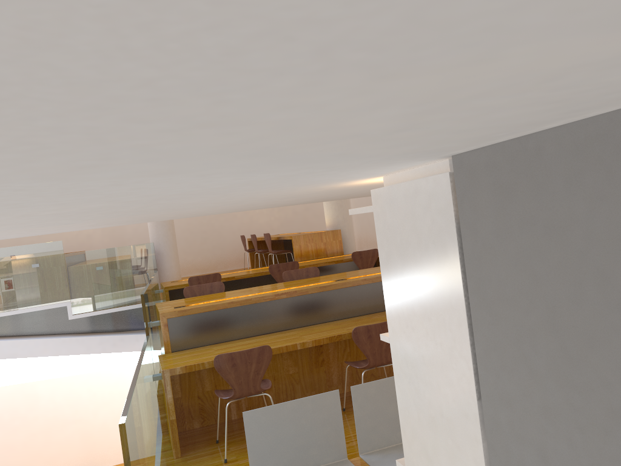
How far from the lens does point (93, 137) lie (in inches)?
16.5

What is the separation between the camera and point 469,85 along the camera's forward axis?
0.41 meters

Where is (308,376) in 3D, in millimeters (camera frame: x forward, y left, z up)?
(4431, 17, -1182)

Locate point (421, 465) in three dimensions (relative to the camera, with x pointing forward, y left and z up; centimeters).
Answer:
(125, -26, -54)

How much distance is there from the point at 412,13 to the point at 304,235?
7.57 metres

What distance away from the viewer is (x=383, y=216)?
1276 mm

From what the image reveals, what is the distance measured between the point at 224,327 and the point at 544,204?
3.73m

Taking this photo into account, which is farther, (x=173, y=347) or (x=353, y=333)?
(x=173, y=347)

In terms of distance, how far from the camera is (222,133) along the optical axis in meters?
0.47

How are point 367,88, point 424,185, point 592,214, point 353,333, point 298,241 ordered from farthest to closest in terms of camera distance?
point 298,241 > point 353,333 > point 424,185 > point 592,214 > point 367,88

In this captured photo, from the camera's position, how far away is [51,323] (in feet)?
22.4

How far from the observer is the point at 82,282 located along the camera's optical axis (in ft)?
22.2

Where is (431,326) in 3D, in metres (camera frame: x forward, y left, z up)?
(1.13, -0.25, -0.20)

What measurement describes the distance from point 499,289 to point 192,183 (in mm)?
538

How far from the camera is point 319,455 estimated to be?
8.11 ft

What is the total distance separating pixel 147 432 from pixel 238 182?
7.97 feet

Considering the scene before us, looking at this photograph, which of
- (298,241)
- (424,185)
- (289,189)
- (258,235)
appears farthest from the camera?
(258,235)

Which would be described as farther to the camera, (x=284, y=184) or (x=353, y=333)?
(x=353, y=333)

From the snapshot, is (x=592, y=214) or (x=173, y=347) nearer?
(x=592, y=214)

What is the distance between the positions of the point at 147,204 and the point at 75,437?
10548 millimetres

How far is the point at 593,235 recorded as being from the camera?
703 millimetres

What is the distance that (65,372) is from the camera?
10.2 meters

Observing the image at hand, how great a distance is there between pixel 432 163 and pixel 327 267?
6798 mm
